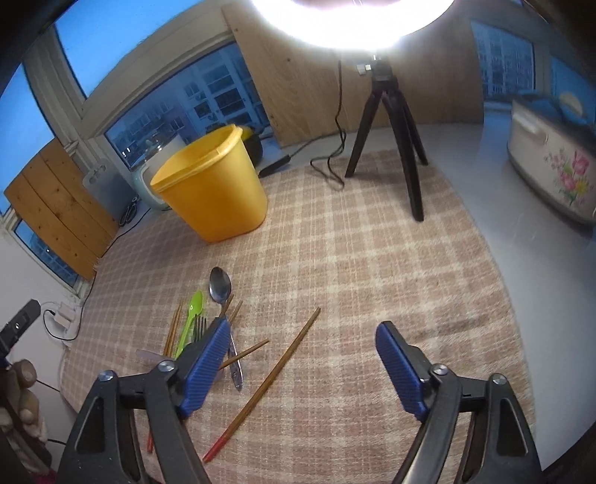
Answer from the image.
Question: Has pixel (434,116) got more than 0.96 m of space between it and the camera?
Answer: No.

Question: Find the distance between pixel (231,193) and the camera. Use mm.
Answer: Approx. 286 mm.

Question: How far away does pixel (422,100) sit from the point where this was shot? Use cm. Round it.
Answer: Approx. 38 cm.

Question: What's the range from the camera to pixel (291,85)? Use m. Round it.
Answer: Approx. 0.39 m.

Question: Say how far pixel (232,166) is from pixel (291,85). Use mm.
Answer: Approx. 300 mm.

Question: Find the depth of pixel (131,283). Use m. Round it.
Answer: Approx. 0.39 m.

